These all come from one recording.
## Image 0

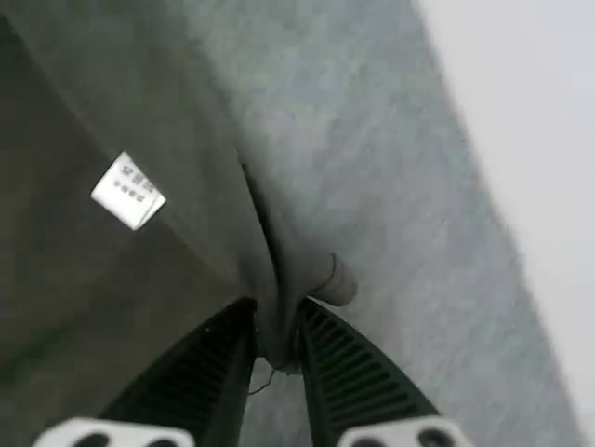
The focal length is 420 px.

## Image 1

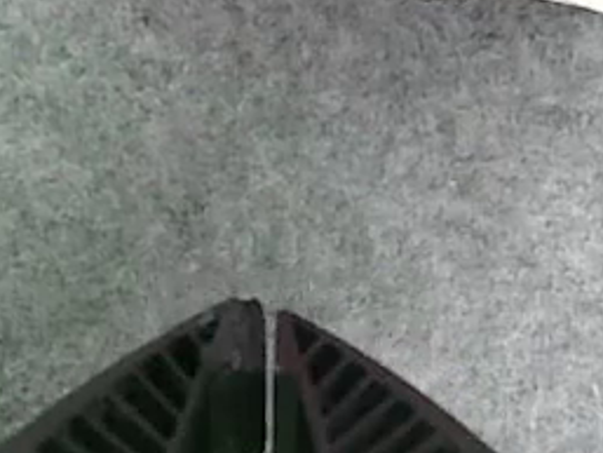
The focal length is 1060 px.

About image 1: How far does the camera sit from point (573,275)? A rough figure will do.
27 centimetres
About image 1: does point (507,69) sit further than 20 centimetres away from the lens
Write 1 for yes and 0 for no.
1
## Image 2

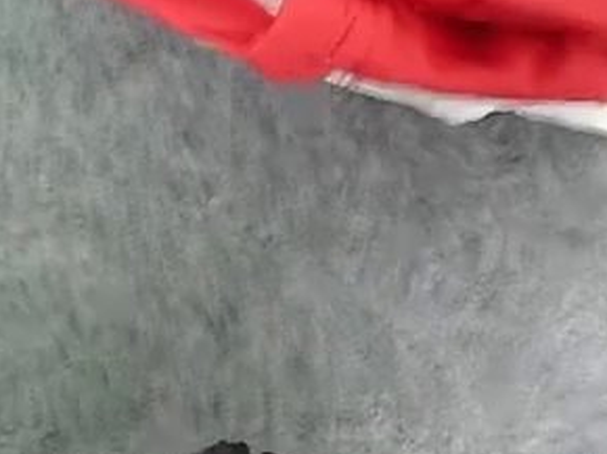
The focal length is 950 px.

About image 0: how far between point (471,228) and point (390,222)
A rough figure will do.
8 centimetres
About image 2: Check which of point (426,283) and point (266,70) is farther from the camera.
point (426,283)
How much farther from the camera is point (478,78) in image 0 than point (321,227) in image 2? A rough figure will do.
5 centimetres
